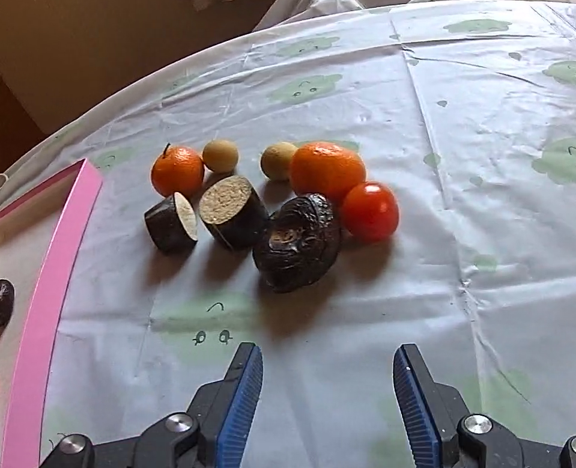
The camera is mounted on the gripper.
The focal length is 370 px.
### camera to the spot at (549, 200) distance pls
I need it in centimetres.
15.6

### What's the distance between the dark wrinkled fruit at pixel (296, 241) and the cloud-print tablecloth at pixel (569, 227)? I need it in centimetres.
13.5

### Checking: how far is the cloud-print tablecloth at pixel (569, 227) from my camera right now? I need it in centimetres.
14.3

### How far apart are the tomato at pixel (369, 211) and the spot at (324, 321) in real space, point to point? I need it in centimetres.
5.4

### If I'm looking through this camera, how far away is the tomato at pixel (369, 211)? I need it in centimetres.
16.5

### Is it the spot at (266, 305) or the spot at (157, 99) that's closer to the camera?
spot at (266, 305)

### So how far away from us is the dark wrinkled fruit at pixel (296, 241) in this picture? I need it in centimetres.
16.3

